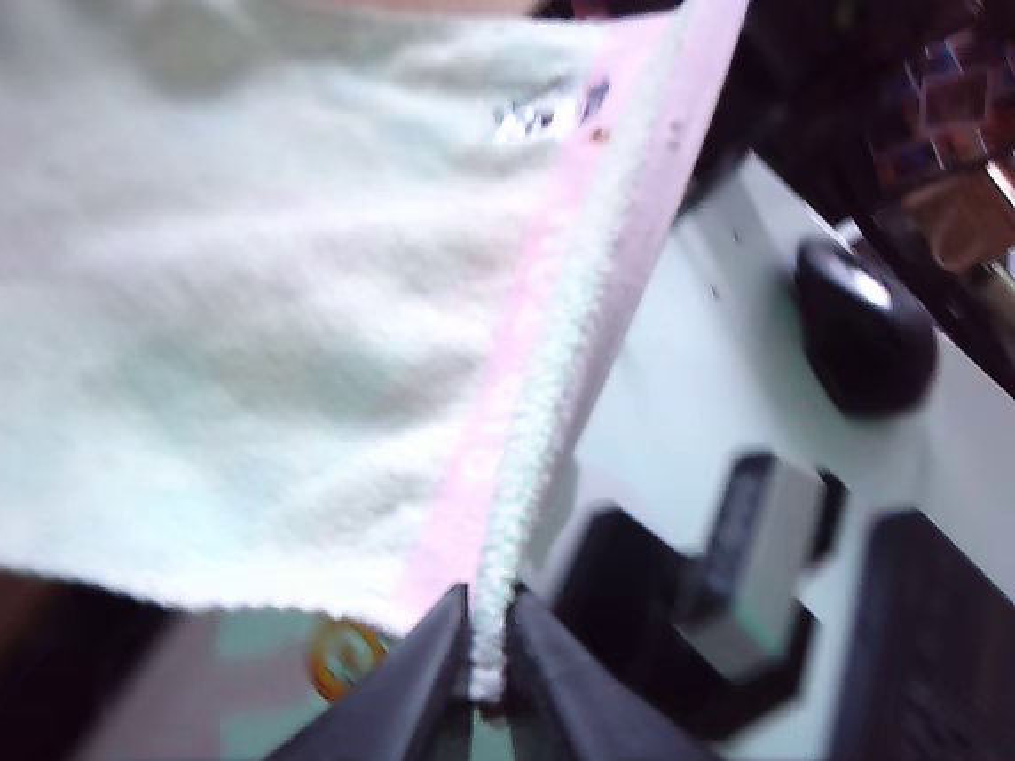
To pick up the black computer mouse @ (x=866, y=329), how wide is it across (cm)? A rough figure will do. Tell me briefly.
A gripper closing on the black computer mouse @ (x=866, y=329) needs an opening of about 7 cm.
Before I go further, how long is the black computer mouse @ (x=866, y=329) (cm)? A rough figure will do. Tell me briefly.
At full length, the black computer mouse @ (x=866, y=329) measures close to 10 cm.
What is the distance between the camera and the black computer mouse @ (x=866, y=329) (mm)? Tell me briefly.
The range from the camera to the black computer mouse @ (x=866, y=329) is 470 mm.
